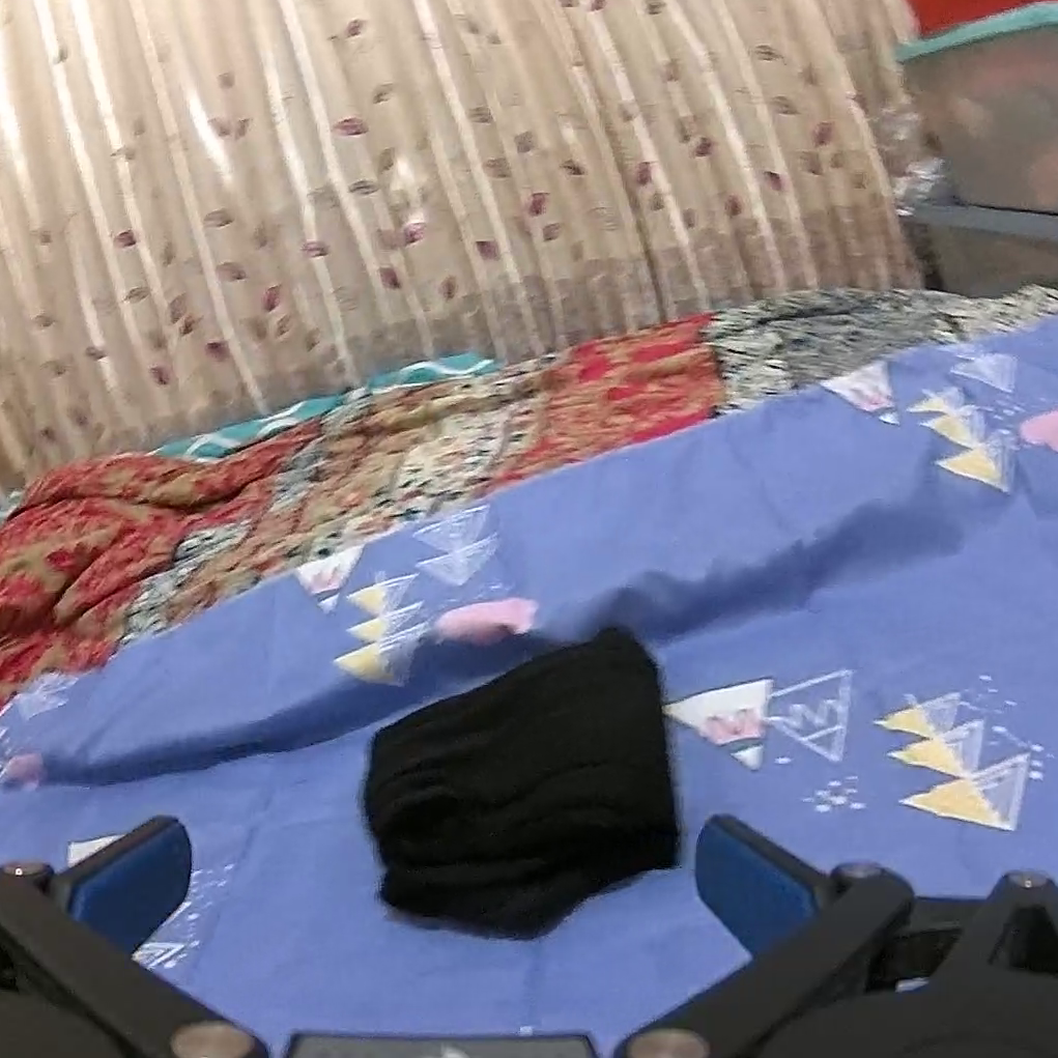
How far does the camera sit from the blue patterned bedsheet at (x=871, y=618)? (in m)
Close to 0.543 metres.
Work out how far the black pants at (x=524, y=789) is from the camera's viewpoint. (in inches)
18.1 inches or so.
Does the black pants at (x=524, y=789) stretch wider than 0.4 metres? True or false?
false
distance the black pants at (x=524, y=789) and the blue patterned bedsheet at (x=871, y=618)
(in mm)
320 millimetres or so.
